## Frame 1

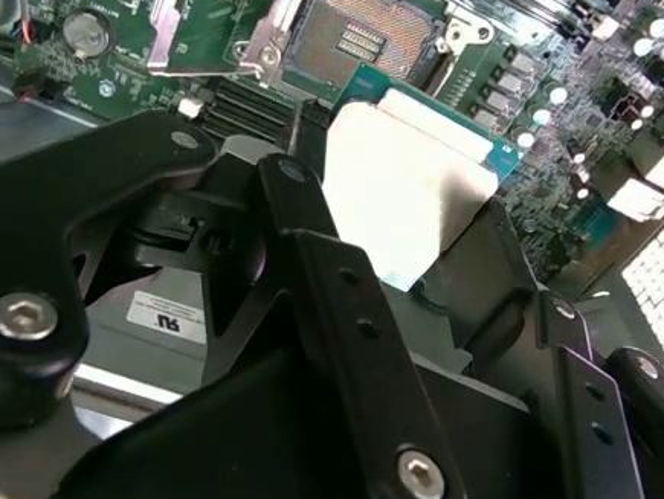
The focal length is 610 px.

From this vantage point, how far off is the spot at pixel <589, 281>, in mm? 316 millimetres
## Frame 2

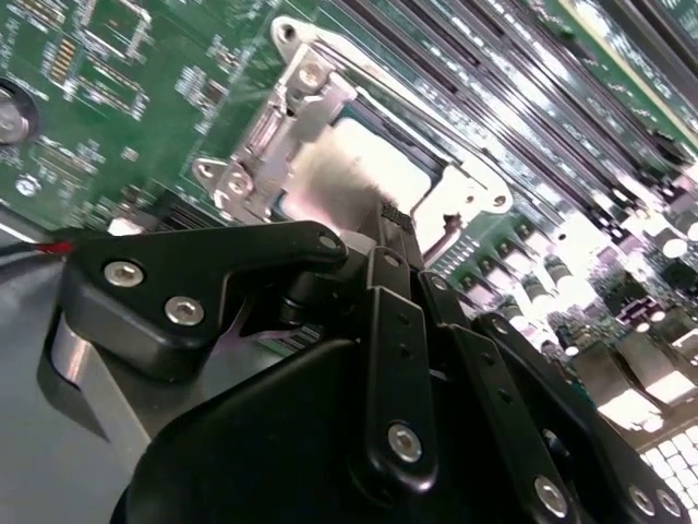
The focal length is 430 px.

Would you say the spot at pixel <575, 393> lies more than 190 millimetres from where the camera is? no
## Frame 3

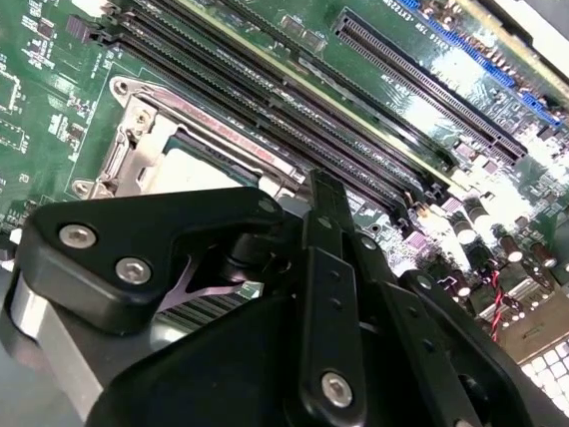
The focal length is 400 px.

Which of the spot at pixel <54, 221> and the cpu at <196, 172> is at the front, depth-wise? the spot at pixel <54, 221>
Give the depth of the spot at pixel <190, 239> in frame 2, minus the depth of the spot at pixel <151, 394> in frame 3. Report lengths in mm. 33 millimetres
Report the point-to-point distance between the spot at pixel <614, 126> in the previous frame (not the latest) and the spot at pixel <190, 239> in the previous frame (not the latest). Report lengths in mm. 140 millimetres
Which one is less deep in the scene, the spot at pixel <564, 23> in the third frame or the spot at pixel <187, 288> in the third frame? the spot at pixel <564, 23> in the third frame
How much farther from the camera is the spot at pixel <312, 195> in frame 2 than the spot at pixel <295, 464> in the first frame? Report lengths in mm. 88 millimetres
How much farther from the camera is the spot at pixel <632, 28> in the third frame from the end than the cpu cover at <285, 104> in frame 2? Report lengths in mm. 121 millimetres
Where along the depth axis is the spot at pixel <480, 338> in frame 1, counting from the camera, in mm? 134 millimetres
